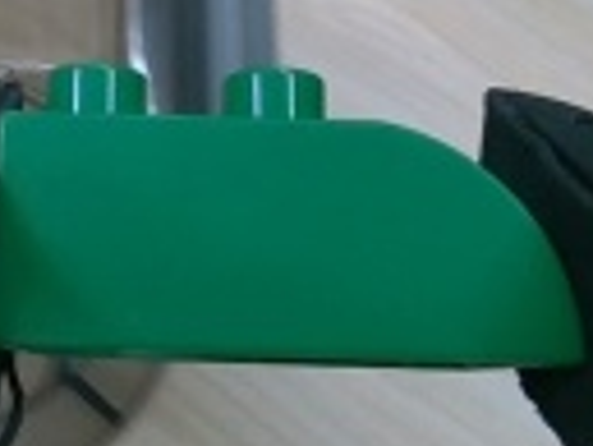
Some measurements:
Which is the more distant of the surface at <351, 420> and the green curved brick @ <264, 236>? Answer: That would be the surface at <351, 420>.
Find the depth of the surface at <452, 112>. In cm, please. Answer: The camera is 31.7 centimetres from the surface at <452, 112>.
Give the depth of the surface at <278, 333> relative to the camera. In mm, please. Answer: Roughly 79 millimetres.
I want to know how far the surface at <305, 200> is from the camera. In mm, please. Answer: I'd say 83 millimetres.
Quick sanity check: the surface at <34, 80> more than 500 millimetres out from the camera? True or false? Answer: False
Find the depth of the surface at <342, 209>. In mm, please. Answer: It's roughly 83 millimetres from the lens.
